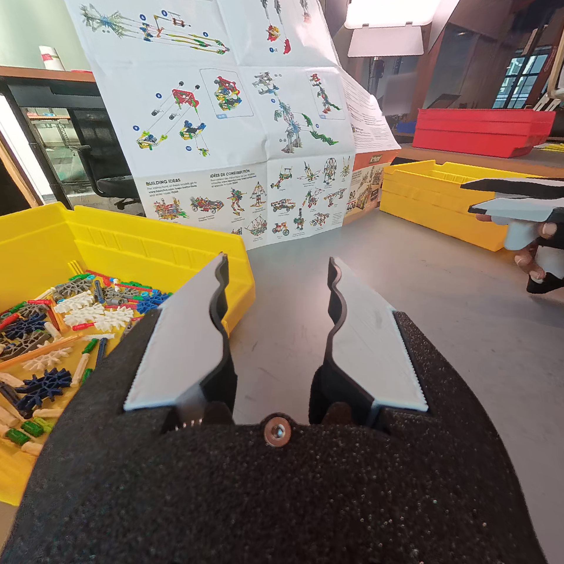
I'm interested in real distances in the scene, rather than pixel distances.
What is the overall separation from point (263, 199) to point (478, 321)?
1.128 feet

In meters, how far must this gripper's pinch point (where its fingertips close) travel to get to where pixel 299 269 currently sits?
0.231

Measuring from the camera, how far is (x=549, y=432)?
0.623 feet

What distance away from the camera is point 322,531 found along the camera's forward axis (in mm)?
39

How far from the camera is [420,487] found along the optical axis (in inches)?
1.74

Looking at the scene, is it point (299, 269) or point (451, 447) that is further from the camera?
point (299, 269)

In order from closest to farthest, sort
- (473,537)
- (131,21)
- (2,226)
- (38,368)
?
(473,537) < (38,368) < (2,226) < (131,21)

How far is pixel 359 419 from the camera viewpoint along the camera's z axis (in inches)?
2.69

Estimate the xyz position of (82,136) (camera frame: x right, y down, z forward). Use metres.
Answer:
(-1.361, -0.996, 1.615)

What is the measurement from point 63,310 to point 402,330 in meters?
0.349

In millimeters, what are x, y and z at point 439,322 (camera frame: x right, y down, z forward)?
(192, 50, 288)

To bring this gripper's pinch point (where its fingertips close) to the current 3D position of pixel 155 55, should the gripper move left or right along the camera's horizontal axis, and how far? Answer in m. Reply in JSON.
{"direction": "left", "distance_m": 0.162}

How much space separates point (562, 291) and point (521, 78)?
256.93 inches

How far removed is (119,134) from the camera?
28.0cm

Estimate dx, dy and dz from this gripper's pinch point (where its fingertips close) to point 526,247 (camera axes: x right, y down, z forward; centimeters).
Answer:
(30.8, -2.9, 14.5)

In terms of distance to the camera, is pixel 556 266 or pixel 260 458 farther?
pixel 556 266

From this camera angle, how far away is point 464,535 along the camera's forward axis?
0.128 ft

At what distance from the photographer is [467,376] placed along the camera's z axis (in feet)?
0.755

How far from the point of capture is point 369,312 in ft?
0.301

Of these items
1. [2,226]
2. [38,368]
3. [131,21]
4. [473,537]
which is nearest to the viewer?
[473,537]

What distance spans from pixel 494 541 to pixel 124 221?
0.353 metres

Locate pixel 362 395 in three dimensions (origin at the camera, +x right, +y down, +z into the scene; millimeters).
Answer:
(22, 31, 65)

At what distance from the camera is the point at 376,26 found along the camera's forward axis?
58.1cm

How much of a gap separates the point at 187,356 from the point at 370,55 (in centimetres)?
80.3

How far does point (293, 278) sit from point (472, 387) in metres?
0.237

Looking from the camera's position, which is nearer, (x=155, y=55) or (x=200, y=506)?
(x=200, y=506)

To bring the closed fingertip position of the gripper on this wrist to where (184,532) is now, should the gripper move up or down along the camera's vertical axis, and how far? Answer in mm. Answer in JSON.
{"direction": "down", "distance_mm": 56}
